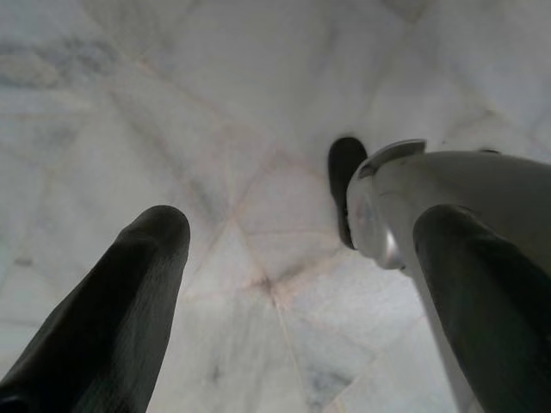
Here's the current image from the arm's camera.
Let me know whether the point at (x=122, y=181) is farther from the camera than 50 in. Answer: no
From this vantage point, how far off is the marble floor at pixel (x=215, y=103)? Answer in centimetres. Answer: 57.2 cm
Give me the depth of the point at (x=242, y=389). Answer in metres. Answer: 0.656 m
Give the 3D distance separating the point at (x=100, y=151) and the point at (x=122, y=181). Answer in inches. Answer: 2.5 in
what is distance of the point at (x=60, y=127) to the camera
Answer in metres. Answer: 0.587 m
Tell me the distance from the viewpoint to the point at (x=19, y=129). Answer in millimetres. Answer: 590 mm
